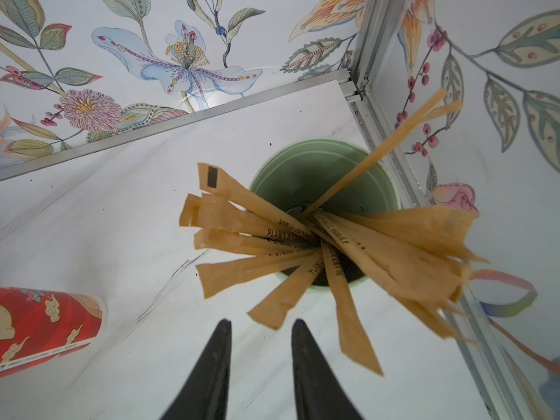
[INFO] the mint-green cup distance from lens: 20.8 cm.
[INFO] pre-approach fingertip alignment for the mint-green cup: Right 3.5 cm; up 1.7 cm.
